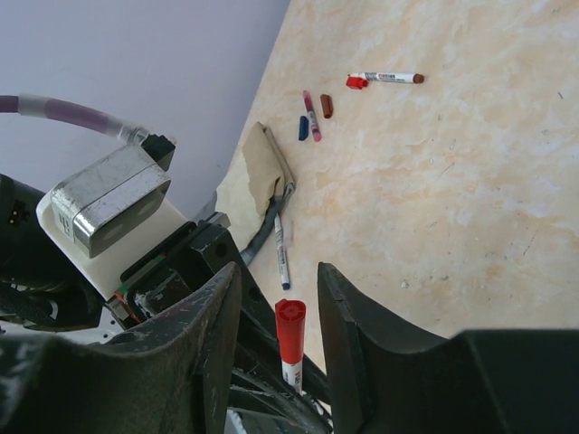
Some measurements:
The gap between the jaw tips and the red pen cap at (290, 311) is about 0.018 meters.
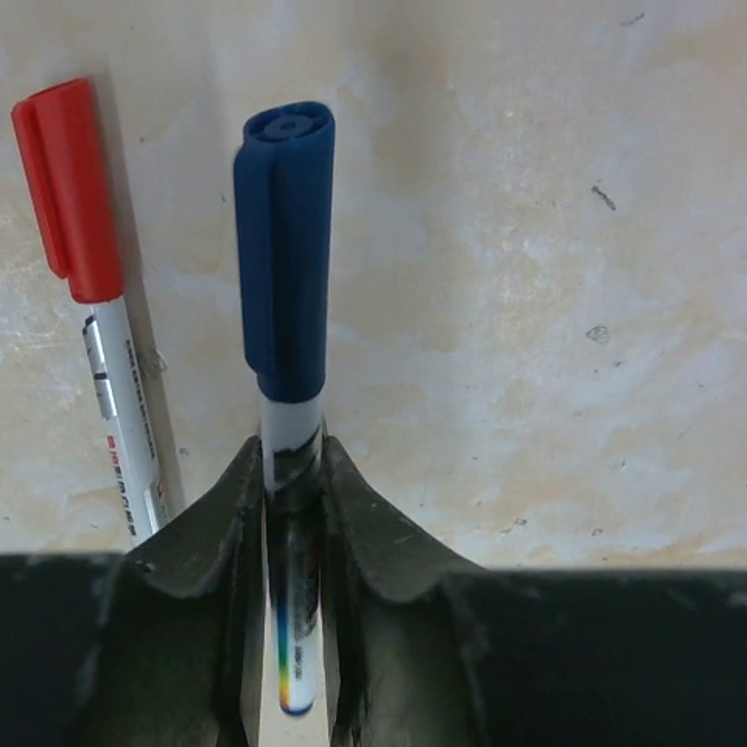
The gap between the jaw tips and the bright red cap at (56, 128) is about 0.087 meters.
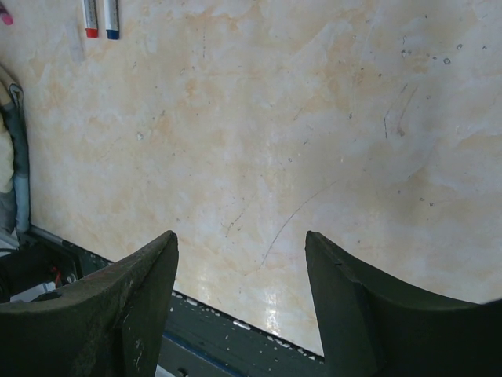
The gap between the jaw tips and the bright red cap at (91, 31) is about 0.269 meters.
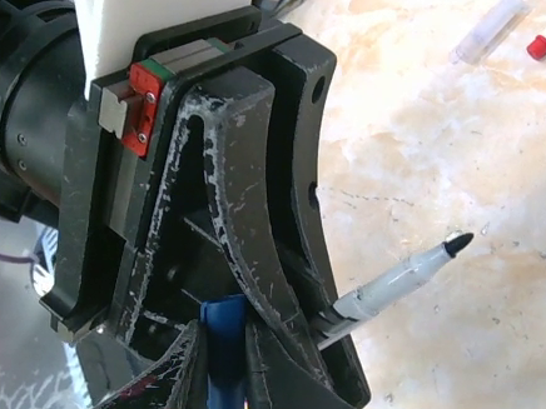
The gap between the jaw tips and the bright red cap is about 0.231 meters.
